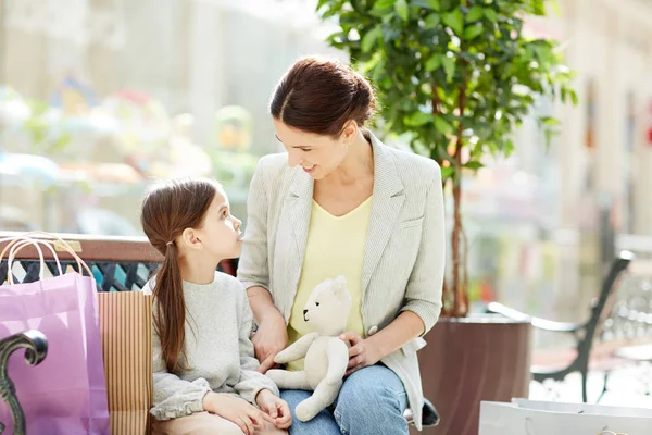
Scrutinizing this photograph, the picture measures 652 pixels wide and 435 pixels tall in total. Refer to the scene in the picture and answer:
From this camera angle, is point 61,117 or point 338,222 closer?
point 338,222

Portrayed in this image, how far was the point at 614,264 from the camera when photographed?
4.69m

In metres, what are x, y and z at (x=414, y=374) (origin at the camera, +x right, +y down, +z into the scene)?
(0.23, 0.41, 2.58)

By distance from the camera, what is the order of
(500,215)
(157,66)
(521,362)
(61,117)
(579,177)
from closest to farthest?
(521,362) → (61,117) → (157,66) → (500,215) → (579,177)

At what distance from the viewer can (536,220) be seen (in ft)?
45.4

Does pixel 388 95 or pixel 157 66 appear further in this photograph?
pixel 157 66

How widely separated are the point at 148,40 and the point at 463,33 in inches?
284

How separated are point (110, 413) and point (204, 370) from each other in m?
0.25

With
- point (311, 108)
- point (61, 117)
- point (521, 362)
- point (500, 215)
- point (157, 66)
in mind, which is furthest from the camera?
point (500, 215)

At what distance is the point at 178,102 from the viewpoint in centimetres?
1030

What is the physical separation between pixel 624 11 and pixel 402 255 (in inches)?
650

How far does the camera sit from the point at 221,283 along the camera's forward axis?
7.96ft

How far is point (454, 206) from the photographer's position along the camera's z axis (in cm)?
378

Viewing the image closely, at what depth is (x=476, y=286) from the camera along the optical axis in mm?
9617

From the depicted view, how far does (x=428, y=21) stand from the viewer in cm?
337

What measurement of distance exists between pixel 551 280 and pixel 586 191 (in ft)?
18.1

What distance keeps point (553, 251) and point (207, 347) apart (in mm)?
10395

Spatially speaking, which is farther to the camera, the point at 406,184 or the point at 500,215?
the point at 500,215

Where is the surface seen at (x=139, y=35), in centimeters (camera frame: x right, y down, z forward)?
(-192, -187, 1014)

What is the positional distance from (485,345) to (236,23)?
7492 mm

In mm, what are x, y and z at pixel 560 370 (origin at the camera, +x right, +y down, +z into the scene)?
(1104, 720, 4648)

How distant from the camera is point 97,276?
270cm

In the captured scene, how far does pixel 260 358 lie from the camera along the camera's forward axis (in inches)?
97.5
